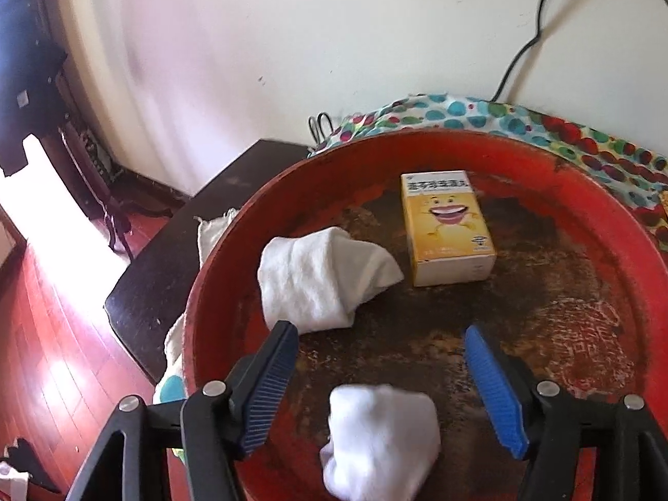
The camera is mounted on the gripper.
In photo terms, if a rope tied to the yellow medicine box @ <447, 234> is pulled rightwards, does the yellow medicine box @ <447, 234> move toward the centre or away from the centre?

Away from the centre

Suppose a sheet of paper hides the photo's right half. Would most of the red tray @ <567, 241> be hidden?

Yes

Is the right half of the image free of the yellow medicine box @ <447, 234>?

No

